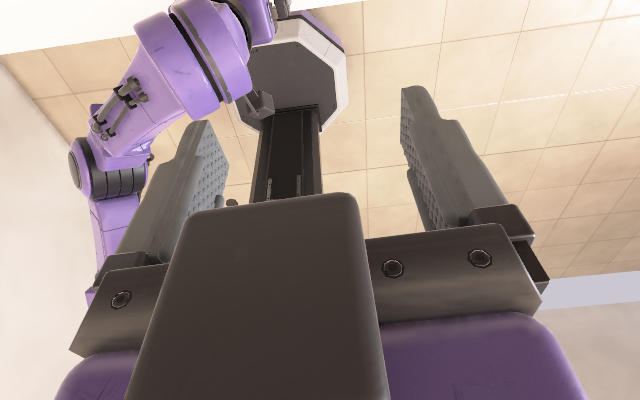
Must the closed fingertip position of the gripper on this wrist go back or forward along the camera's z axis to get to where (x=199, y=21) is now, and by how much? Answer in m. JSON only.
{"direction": "forward", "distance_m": 0.074}

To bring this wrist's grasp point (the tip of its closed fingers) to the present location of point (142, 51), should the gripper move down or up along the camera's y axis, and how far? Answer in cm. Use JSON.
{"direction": "up", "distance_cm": 7.7}

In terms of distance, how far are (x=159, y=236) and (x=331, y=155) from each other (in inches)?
68.07

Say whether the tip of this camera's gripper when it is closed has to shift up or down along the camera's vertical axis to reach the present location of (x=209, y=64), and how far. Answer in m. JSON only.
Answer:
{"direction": "up", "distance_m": 0.064}

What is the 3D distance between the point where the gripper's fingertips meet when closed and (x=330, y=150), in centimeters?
164.6

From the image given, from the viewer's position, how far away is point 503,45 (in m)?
1.42

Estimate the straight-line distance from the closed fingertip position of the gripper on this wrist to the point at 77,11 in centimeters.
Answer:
51.2

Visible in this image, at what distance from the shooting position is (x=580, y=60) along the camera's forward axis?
1483 millimetres

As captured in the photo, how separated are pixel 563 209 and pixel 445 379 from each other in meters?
2.70

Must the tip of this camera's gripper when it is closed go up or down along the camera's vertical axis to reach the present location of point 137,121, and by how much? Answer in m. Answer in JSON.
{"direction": "up", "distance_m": 0.044}

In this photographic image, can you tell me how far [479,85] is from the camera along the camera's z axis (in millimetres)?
1549

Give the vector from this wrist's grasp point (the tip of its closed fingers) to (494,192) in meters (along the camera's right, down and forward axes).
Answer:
(0.054, 0.031, -0.063)

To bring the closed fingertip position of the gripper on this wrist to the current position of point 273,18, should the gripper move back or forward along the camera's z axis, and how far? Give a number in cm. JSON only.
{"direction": "forward", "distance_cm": 19.6}

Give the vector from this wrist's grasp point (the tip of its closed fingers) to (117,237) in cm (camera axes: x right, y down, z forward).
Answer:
(-31.3, 9.2, 36.4)

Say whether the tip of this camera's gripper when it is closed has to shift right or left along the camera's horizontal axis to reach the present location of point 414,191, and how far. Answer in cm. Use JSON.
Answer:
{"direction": "right", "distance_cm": 4.3}

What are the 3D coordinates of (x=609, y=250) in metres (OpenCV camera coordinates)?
(2.277, 0.397, 2.590)

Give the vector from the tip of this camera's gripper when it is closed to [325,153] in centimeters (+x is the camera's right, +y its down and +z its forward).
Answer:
(3.6, -22.1, 164.1)

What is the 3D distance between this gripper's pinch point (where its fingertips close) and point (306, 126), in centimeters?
109.6

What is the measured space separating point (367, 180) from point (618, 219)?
1871mm

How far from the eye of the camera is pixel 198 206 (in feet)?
0.41
